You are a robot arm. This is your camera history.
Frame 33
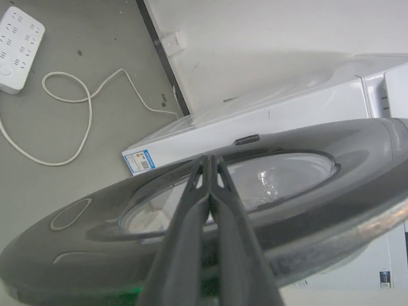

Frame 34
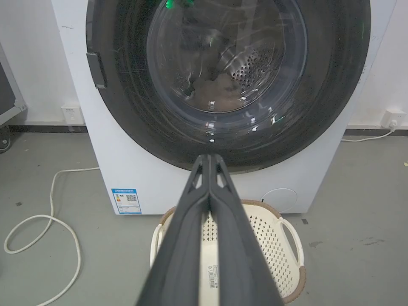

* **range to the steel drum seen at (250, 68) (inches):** 17.2
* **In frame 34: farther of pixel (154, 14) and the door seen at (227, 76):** door seen at (227, 76)
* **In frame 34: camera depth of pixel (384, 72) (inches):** 36.0
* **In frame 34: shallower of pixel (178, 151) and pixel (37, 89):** pixel (178, 151)
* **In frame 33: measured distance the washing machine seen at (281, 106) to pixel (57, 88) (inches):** 25.9
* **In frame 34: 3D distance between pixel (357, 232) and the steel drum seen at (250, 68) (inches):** 24.3
